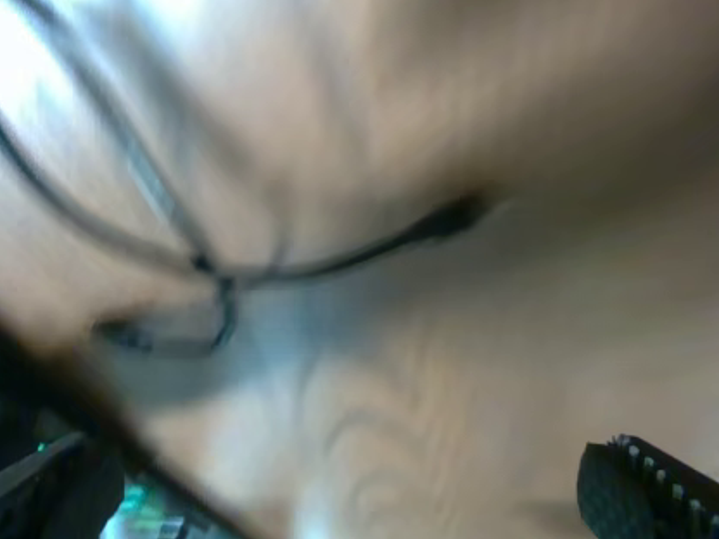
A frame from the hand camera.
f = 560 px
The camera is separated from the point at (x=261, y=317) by 9.6 in.
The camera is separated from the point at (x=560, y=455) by 13.7 in.
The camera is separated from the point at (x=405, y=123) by 6.3 in.
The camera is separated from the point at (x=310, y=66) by 5.8 in.
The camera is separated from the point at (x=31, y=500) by 2.9 in.
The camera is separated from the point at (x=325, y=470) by 15.3 in.
